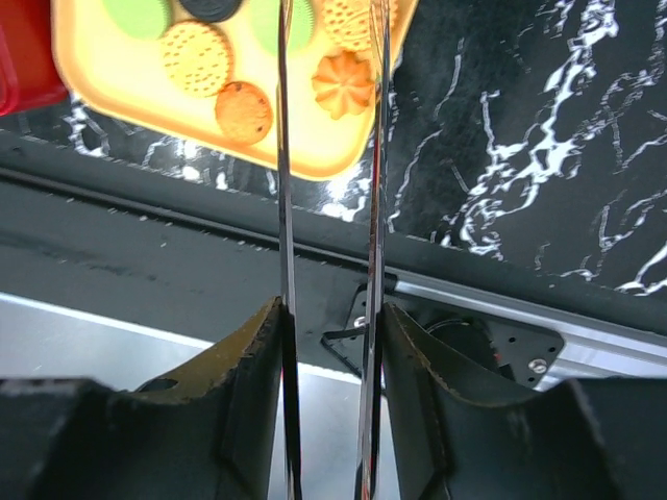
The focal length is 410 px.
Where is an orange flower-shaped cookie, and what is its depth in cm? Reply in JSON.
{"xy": [344, 88], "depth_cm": 27.7}
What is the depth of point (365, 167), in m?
0.31
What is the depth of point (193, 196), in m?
0.35
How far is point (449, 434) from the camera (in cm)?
6.0
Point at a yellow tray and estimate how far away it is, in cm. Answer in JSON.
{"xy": [115, 70], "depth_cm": 28.8}
